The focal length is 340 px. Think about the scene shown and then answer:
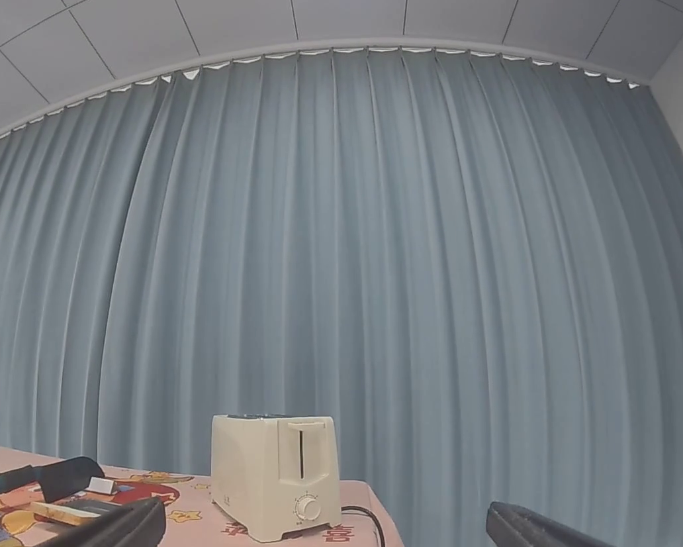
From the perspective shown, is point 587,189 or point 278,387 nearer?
point 278,387

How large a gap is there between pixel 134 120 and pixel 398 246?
172.2 centimetres

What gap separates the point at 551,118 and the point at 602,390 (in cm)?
141.8

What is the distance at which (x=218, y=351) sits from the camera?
1.289m

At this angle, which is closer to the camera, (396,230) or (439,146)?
(396,230)

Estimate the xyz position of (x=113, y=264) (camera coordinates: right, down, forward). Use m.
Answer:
(-1.074, -0.076, 1.449)

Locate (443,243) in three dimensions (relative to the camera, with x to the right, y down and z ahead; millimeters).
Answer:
(427, -133, 1429)

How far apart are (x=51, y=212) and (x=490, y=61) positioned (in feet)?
8.874

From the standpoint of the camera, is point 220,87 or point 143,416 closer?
point 143,416

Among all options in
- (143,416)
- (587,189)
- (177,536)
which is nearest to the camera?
(177,536)

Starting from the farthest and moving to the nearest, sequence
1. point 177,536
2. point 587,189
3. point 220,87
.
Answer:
1. point 220,87
2. point 587,189
3. point 177,536

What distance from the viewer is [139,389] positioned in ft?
4.044

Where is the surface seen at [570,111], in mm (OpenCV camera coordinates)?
(1280, -961, 1695)

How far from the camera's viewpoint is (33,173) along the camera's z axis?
1.766 meters

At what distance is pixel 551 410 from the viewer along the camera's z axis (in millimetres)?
1151

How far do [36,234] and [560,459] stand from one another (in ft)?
9.200

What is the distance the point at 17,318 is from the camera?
139.3cm

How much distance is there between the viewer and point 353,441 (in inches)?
45.21

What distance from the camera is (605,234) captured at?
1.398m

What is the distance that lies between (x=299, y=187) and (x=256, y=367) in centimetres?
81.4

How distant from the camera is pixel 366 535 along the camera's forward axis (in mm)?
364

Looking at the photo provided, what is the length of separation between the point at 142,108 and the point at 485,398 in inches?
94.65

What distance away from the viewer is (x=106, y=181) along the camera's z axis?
5.426 feet
